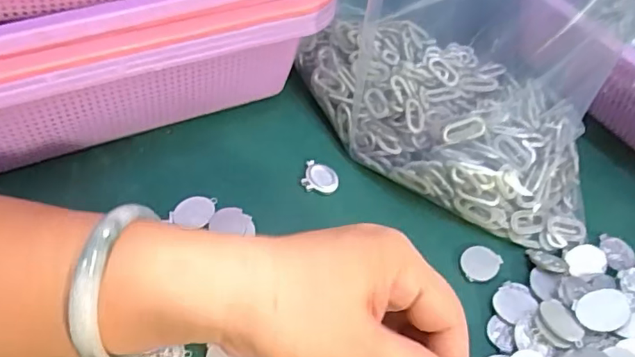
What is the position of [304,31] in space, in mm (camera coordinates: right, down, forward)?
(-8, -88, 325)

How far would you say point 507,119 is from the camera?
34.1 cm

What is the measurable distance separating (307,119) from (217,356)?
0.181m

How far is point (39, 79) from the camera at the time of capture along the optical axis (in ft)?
0.870

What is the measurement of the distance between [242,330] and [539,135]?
23.2 cm

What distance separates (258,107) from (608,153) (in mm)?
255

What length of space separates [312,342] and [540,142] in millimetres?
215

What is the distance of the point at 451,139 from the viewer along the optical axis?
335 millimetres

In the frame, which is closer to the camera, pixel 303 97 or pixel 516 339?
pixel 516 339

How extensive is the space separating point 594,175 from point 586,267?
0.091 meters

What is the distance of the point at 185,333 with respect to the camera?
207mm

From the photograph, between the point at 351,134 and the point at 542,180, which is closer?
the point at 542,180

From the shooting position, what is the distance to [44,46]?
0.264 metres

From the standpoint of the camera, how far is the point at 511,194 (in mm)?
322

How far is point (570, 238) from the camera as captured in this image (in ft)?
1.074

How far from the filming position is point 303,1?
1.037 feet

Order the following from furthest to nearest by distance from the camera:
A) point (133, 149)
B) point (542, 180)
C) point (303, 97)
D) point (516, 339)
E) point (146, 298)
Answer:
point (303, 97) → point (133, 149) → point (542, 180) → point (516, 339) → point (146, 298)

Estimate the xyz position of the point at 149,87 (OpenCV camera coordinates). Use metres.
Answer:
(-0.096, -0.052, 0.310)

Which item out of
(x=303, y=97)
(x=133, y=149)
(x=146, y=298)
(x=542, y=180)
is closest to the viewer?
(x=146, y=298)

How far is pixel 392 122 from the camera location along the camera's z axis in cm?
36.1

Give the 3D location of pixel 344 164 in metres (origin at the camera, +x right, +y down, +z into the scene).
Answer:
(0.019, -0.010, 0.365)

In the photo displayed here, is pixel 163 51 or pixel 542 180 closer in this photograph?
pixel 163 51

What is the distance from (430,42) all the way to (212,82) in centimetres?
17.5
